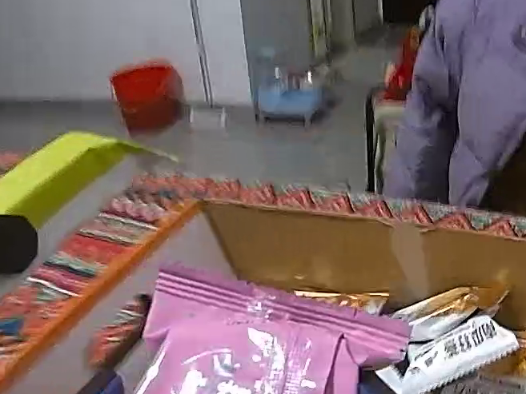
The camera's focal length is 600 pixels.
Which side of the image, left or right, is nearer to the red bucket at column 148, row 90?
left
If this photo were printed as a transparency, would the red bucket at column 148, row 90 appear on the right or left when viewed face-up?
left
